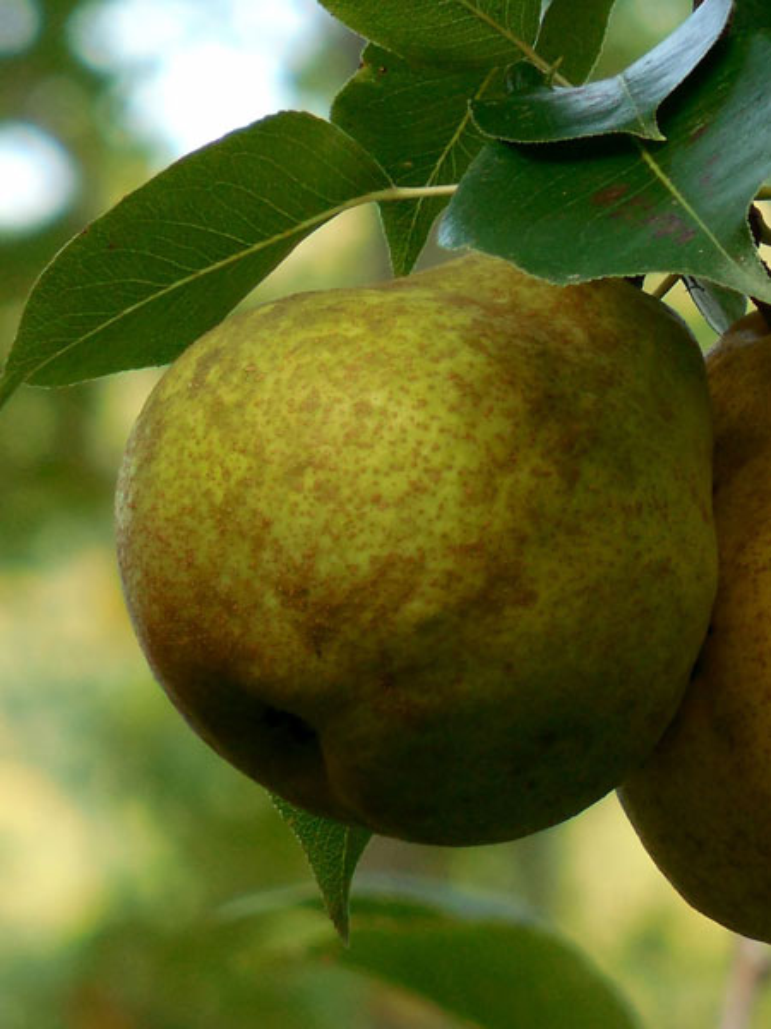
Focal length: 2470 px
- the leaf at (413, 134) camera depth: 372 mm.
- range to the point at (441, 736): 306 mm.
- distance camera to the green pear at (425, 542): 303 mm.
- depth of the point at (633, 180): 315 mm.
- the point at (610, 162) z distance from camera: 322 mm.
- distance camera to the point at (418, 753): 309 mm.
